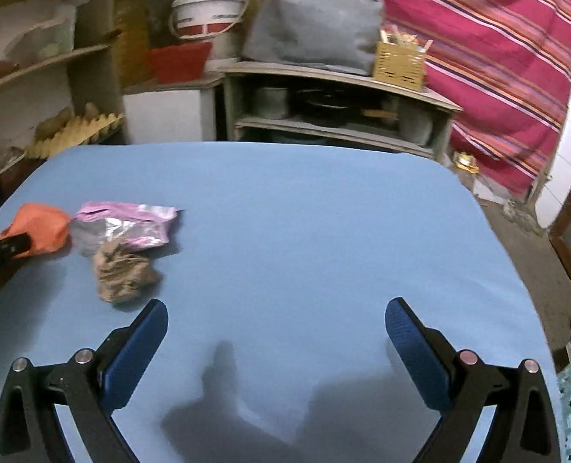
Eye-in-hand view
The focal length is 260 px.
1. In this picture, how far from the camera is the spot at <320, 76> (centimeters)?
roughly 68.2 cm
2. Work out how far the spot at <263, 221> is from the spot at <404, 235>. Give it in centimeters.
roughly 13.3 cm
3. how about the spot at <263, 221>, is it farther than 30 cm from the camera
no
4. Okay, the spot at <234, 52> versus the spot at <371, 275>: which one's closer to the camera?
the spot at <371, 275>
